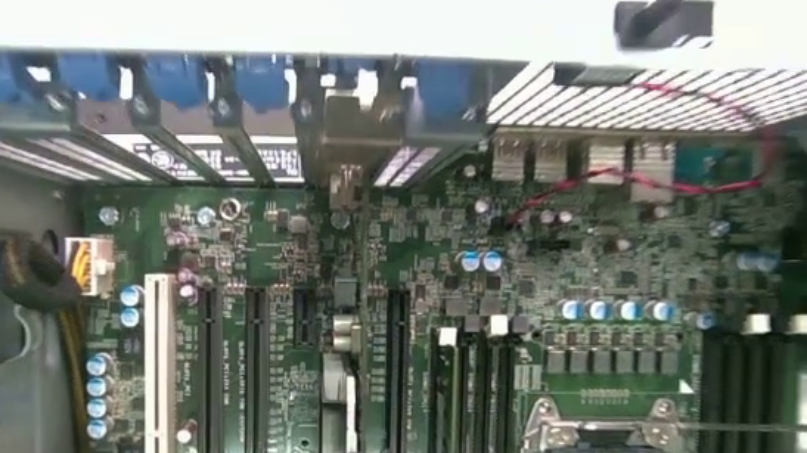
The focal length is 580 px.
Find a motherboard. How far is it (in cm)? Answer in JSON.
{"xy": [493, 332], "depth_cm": 24.1}
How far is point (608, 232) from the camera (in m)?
0.257
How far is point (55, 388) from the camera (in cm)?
23.9
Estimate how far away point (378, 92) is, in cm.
14.3
